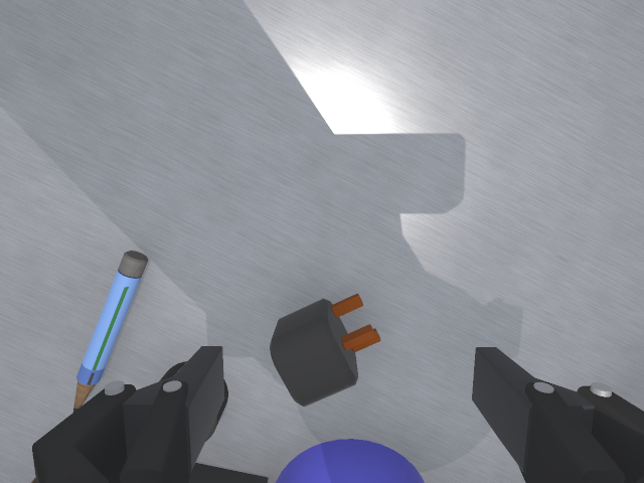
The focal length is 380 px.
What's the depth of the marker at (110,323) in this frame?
20.8 cm
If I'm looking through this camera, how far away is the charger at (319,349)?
17.2 cm
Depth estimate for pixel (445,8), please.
18.4 cm
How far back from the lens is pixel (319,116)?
19.5 cm
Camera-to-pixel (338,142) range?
19.8 cm
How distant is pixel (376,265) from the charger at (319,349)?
6.1 cm
